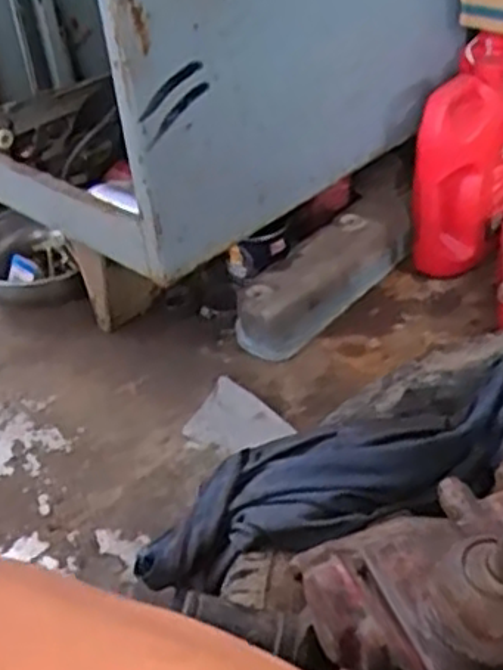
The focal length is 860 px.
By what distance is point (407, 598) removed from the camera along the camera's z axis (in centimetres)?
50.1

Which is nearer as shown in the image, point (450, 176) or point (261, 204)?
point (261, 204)

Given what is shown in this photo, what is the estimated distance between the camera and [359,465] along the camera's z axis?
2.317ft

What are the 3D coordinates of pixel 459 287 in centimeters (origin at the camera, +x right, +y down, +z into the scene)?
(30.4, -7.1, 125.8)

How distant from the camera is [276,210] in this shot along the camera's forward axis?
3.671 ft

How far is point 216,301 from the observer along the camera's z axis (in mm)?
1258

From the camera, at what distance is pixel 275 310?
3.720ft

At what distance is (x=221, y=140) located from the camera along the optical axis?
3.265ft

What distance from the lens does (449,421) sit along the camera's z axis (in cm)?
74.2

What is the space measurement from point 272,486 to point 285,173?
0.488 metres

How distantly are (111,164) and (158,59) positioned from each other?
1.052ft

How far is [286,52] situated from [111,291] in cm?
40.4

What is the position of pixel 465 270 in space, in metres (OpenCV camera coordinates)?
(0.317, -0.096, 1.272)

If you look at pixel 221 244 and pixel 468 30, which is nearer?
pixel 221 244

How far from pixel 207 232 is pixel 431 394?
0.367 metres

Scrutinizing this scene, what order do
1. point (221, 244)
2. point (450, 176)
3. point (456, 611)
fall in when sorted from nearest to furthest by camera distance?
1. point (456, 611)
2. point (221, 244)
3. point (450, 176)

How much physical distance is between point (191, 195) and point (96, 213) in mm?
152

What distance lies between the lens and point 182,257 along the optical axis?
102.2 cm

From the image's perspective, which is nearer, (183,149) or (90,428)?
(183,149)

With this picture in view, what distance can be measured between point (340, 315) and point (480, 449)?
0.515 meters

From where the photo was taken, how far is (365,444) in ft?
2.363

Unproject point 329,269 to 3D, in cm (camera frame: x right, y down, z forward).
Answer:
(10.9, -9.2, 120.2)

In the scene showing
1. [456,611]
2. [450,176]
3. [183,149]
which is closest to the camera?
[456,611]
